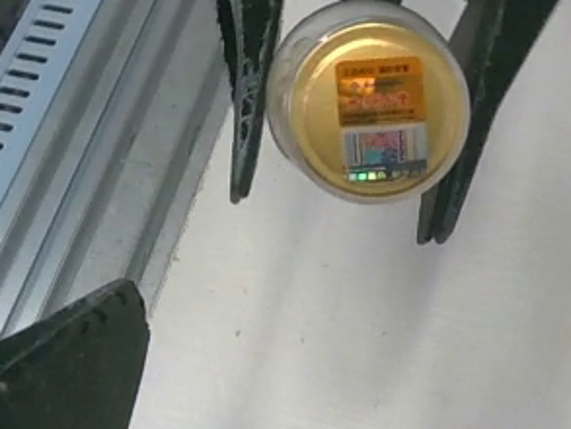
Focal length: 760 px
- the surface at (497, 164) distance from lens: 14.6 in
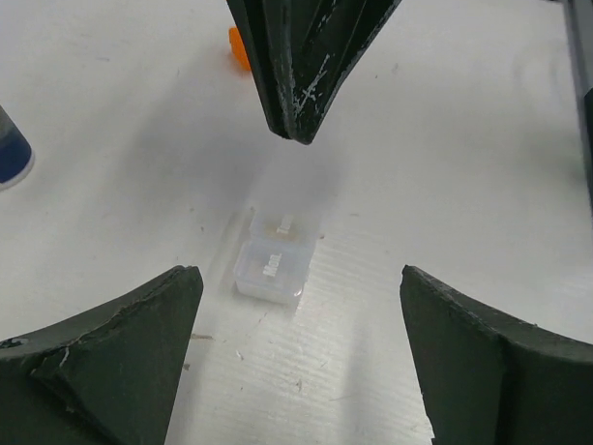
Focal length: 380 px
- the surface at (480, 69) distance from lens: 14.3 in
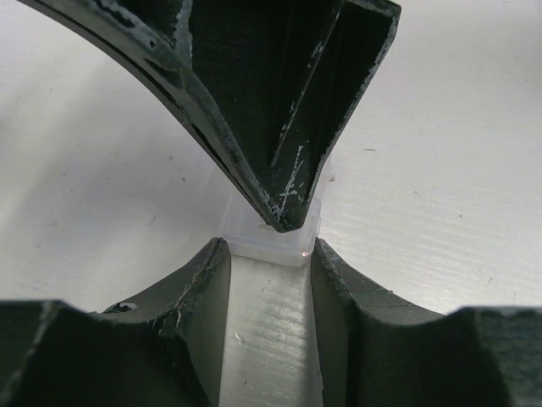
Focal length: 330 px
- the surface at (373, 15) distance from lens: 3.6 in
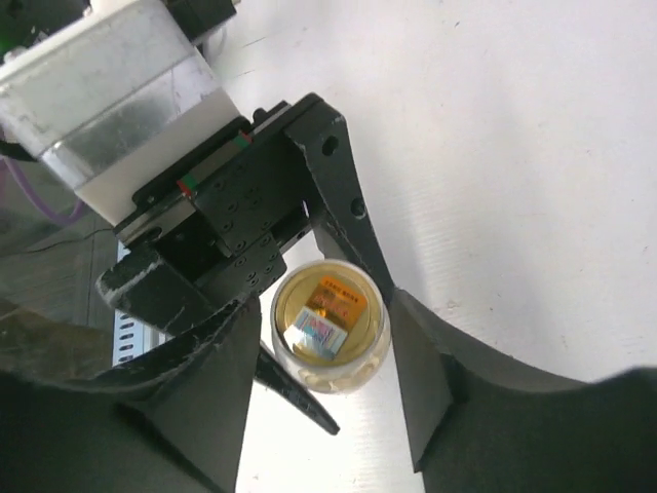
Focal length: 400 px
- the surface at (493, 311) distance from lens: 11.4 in
